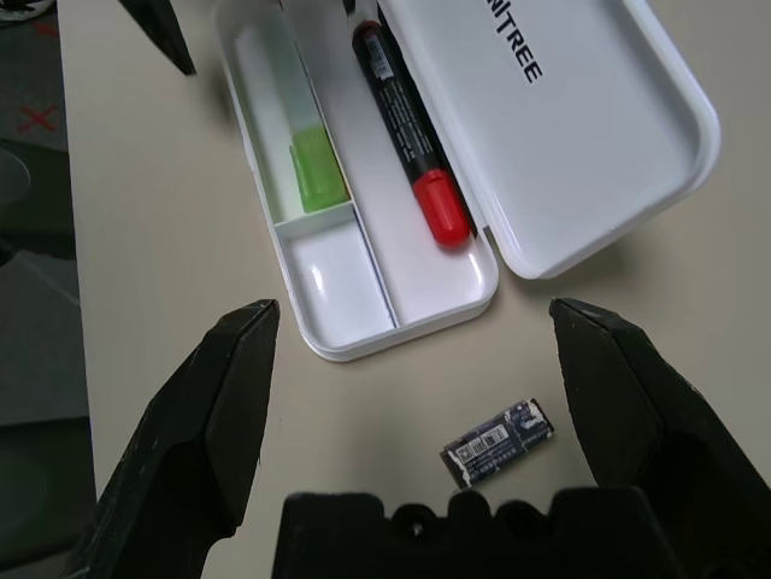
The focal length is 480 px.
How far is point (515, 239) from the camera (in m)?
0.198
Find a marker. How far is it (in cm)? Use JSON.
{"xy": [410, 134], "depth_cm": 21.6}
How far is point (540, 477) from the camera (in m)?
0.187
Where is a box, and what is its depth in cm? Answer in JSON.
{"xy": [410, 329], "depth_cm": 19.5}
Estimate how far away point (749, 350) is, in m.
0.201
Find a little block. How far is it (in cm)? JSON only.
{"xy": [496, 442], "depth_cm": 17.9}
